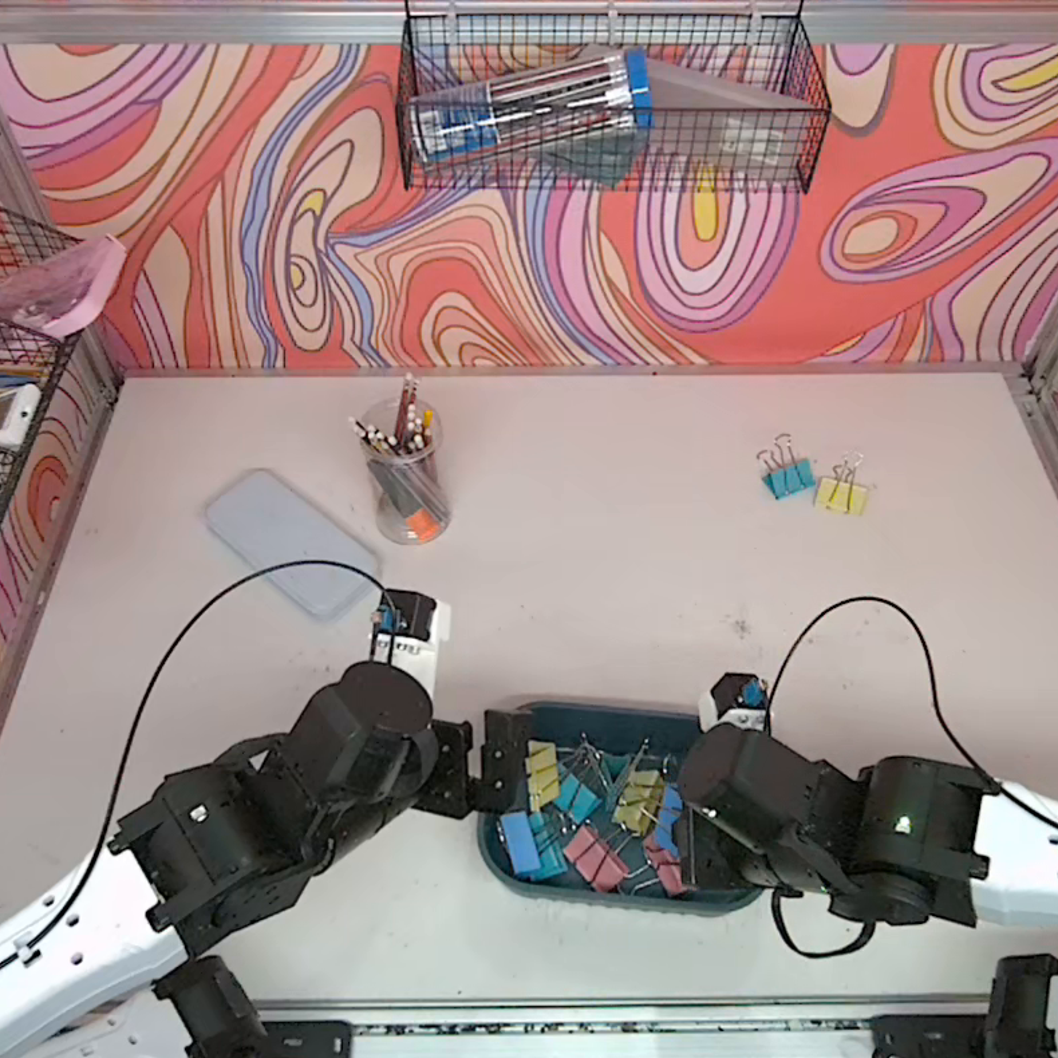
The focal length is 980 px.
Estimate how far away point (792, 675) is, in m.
0.72
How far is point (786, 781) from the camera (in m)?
0.58
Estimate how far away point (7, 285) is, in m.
0.88
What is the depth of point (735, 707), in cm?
71.0
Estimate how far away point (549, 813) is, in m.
0.86
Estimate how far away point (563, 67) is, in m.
0.82
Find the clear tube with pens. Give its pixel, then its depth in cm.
(592, 99), 79.7 cm
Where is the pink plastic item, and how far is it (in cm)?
(60, 293), 78.6 cm
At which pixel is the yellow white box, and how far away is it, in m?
(0, 405), 0.756 m
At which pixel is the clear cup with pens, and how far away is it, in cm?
(399, 446), 94.8 cm
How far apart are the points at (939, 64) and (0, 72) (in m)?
0.92
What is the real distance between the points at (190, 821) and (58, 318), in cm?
45.4
